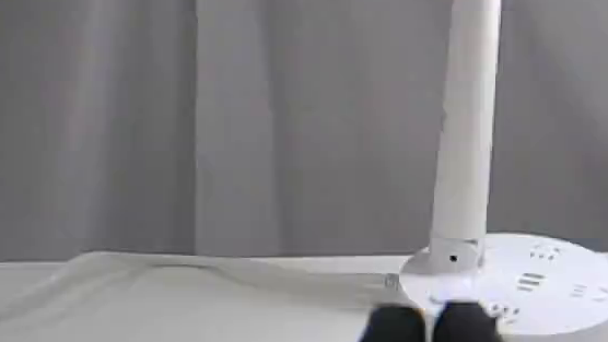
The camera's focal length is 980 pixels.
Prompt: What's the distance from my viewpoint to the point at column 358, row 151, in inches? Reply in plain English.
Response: The point at column 358, row 151 lies at roughly 56.7 in from the camera.

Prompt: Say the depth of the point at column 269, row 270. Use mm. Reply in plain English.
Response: The camera is separated from the point at column 269, row 270 by 700 mm.

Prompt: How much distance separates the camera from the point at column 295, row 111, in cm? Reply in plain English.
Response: The point at column 295, row 111 appears at a camera distance of 143.3 cm.

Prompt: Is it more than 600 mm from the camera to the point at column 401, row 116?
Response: yes

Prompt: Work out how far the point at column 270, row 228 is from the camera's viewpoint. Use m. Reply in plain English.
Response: The point at column 270, row 228 sits 1.484 m from the camera.

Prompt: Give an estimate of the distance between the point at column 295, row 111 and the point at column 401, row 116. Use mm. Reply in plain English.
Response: The actual distance between the point at column 295, row 111 and the point at column 401, row 116 is close to 154 mm.

